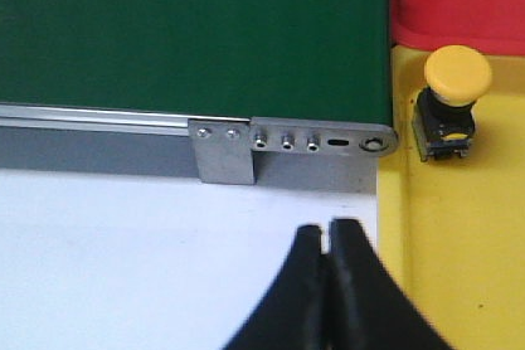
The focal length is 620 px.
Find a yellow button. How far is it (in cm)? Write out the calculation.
Location: (458, 74)
Endpoints: (441, 48), (475, 98)
Size in the image = √((475 - 441)² + (98 - 48)²) = 60 px
Real size ≈ 3.6 cm
Distance = focal length × real size / size in the image = 620 × 3.6 / 60 = 37.2 cm
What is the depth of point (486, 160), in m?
0.399
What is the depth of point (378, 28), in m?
0.373
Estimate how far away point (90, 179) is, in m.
0.383
